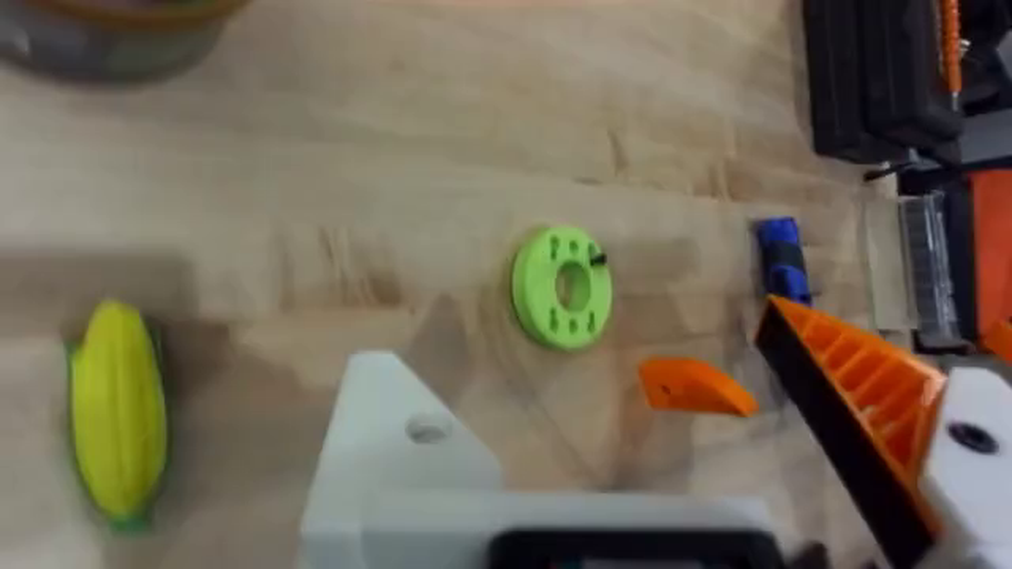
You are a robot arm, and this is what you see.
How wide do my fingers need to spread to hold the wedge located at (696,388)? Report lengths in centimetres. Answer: 4.1
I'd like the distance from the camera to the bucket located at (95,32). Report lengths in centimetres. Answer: 20.2
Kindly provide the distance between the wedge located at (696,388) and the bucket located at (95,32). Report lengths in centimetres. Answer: 42.5
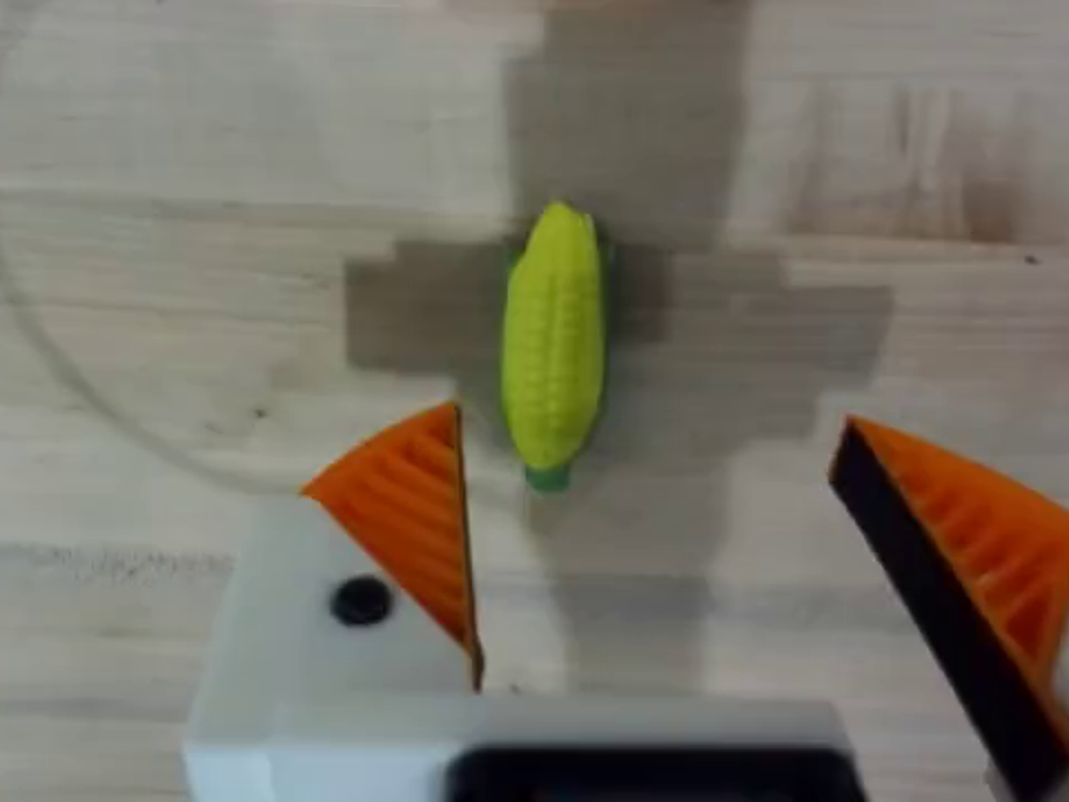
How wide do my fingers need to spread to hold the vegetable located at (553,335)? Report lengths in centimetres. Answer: 3.3
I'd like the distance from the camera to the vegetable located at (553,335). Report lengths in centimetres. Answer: 25.2
